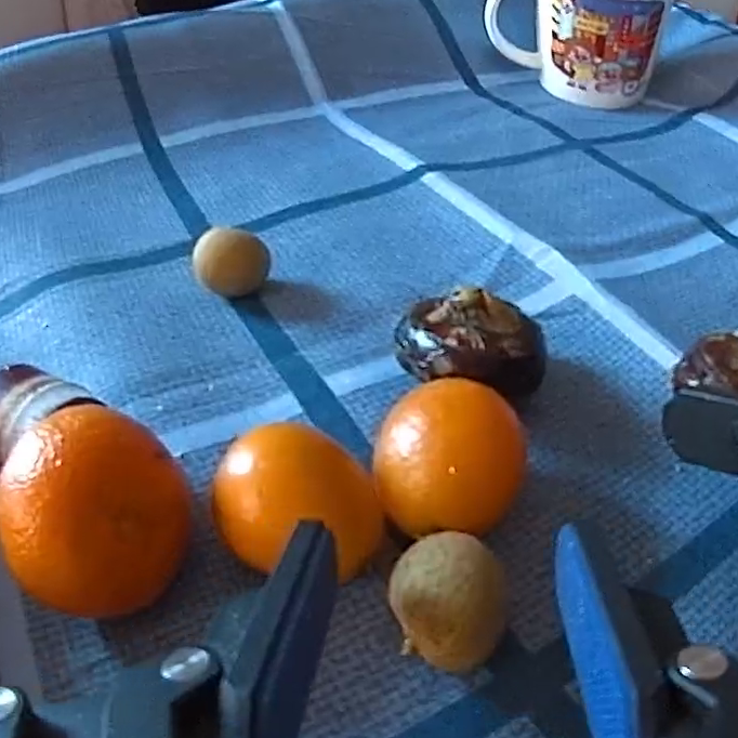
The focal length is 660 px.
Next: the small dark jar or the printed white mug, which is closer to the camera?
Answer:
the small dark jar
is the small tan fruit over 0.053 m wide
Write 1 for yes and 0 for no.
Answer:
0
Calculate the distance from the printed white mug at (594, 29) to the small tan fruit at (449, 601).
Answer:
about 0.354 m
